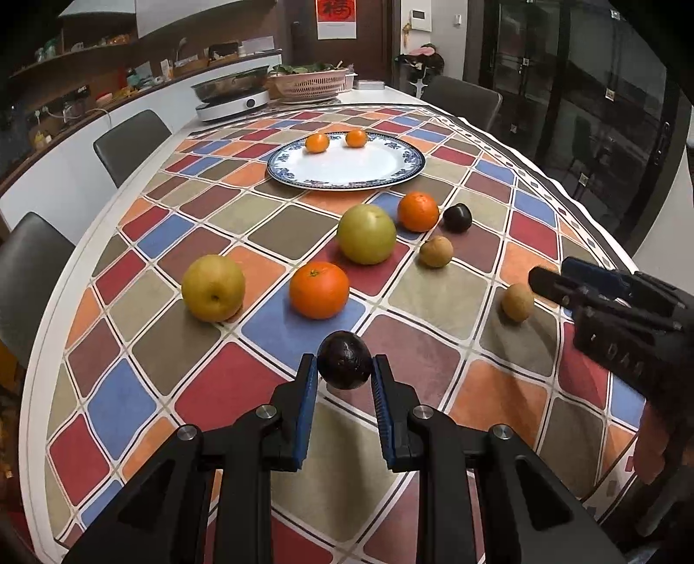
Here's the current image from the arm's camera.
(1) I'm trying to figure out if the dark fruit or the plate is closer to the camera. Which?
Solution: the dark fruit
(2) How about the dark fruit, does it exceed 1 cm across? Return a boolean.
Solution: true
